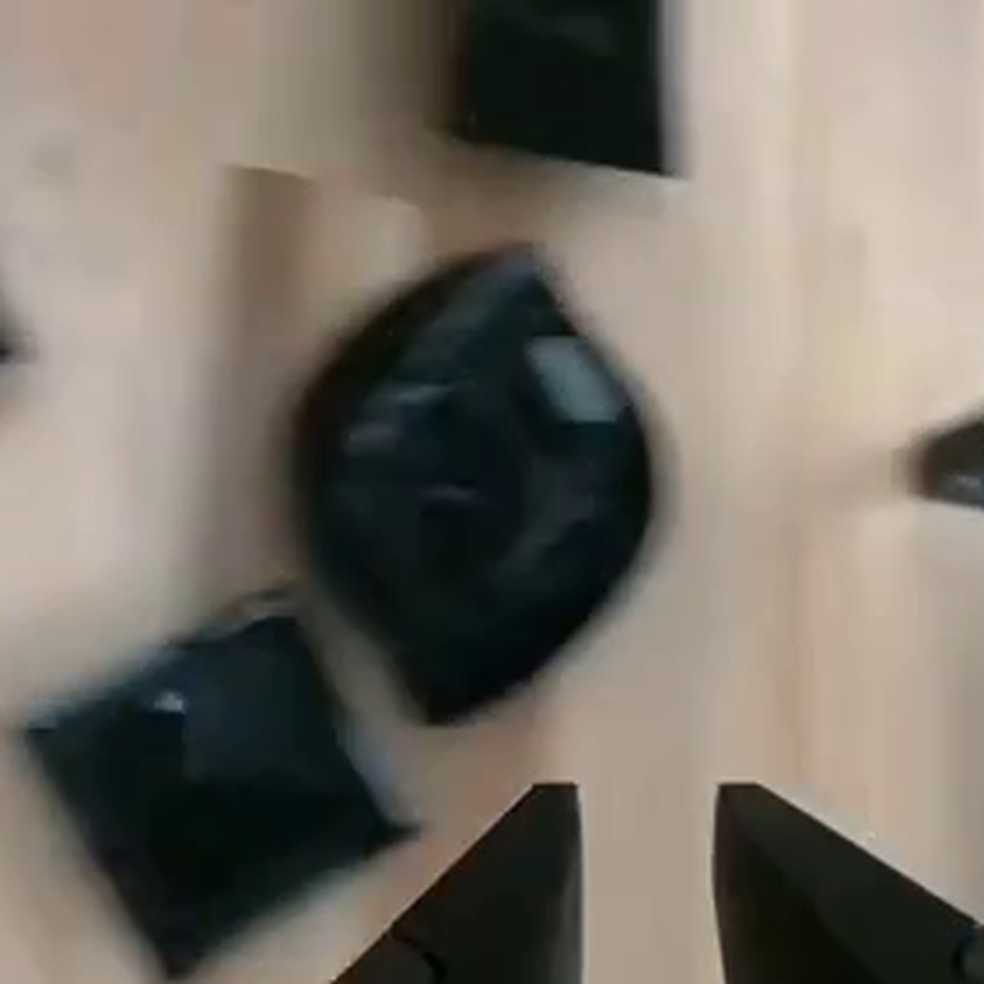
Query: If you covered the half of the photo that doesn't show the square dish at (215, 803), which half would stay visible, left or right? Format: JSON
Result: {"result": "left"}
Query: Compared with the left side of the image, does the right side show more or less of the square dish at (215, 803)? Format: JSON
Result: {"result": "less"}
